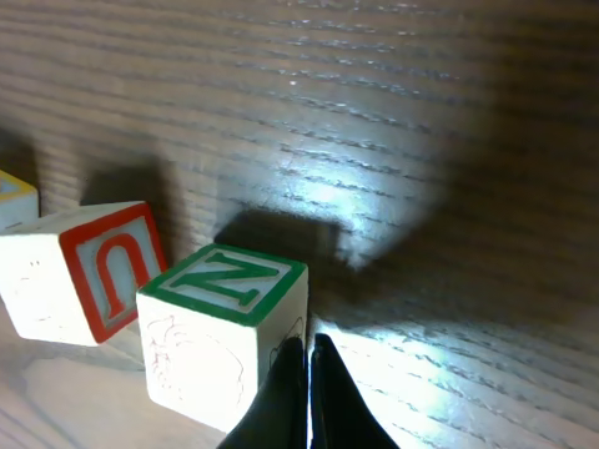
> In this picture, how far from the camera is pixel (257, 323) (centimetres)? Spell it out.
eight centimetres
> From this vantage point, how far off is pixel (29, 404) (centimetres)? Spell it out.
eighteen centimetres
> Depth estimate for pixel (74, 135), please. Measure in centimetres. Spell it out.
twelve centimetres
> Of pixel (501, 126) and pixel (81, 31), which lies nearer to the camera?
pixel (501, 126)
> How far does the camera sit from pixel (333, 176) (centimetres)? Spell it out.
nine centimetres
